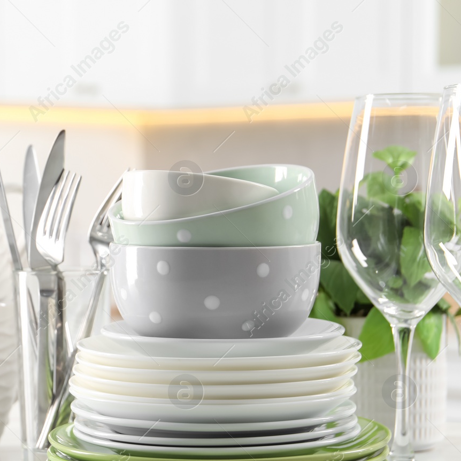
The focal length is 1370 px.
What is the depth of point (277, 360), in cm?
80.6
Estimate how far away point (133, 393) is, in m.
0.82
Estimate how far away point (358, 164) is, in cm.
89.6
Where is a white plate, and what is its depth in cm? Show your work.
Position in the image: (220, 451)
Edges: (78, 438), (361, 430)
Span in the image = √((361 - 78)² + (438 - 430)²) = 283 px
Physical span ≈ 16.6 cm
Depth = focal length · physical span / span in the image = 1370 · 16.6 / 283 = 80.4 cm
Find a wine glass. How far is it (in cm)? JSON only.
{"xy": [390, 244], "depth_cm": 89.9}
